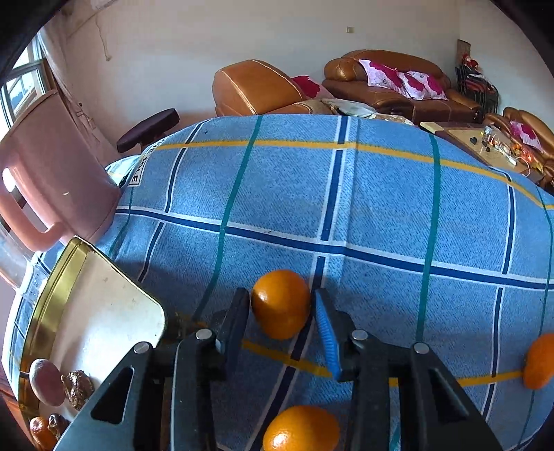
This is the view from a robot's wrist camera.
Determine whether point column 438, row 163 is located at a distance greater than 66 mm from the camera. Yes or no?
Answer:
Yes.
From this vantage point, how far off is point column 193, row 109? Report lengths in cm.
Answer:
176.0 cm.
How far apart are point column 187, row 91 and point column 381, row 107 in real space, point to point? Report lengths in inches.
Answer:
71.0 in.
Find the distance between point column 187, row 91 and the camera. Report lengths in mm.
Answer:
1596 mm.
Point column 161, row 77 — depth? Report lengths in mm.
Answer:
1375 mm.
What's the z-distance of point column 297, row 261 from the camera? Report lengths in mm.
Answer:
143 mm.
